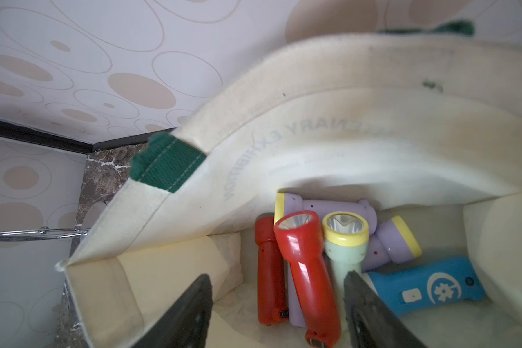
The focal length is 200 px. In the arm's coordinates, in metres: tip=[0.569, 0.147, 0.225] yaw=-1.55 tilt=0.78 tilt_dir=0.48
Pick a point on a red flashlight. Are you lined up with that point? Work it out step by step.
Red flashlight: at (304, 261)
Where the gripper would land if it went straight down: (319, 254)
Error right in the picture ~ -0.013 m
Error up in the picture ~ -0.007 m
Picture right, in the arm's axes = (cos(yaw), sin(yaw)) = (cos(-1.55), sin(-1.55)) = (0.021, -1.000)
Picture up, in the arm's axes = (-sin(yaw), cos(yaw)) = (1.000, 0.021)
Move = error right * picture right + error up * picture up = -0.013 * (0.021, -1.000) + (-0.007) * (1.000, 0.021) = (-0.007, 0.013) m
Target = tip + move = (0.569, 0.147) + (-0.007, 0.013) = (0.562, 0.160) m
Length of the move = sqrt((-0.007)**2 + 0.013**2) = 0.015 m
Lined up (within 0.02 m)? 0.015 < 0.02, so yes
